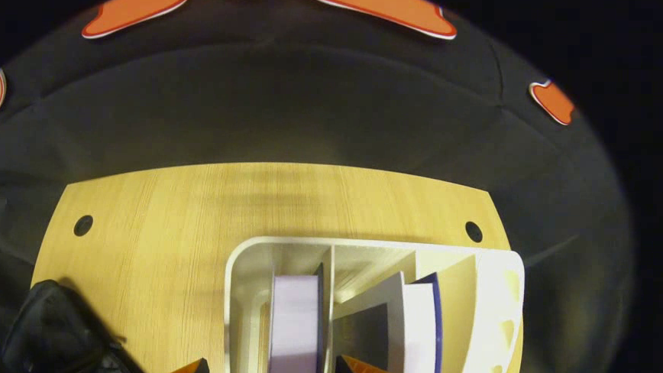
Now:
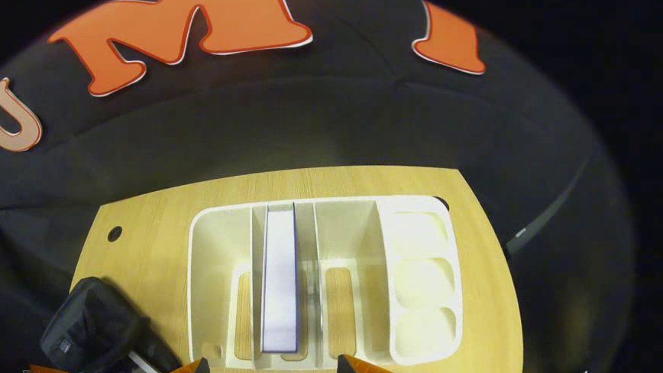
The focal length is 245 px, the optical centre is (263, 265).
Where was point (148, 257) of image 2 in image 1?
[126, 261]
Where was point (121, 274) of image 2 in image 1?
[90, 280]
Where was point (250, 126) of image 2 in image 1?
[305, 102]
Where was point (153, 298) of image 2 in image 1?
[136, 321]
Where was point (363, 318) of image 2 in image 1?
hidden
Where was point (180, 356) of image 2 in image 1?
out of view
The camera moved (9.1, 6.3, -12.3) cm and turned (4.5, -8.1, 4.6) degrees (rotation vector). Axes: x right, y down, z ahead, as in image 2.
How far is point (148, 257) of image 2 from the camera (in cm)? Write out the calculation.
Match in image 1: (126, 261)
Lens distortion: too large to triangulate
Depth by eye: about 53.0 cm
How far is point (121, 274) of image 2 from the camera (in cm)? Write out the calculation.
Match in image 1: (90, 280)
Lens distortion: too large to triangulate
Depth by eye: about 52.6 cm
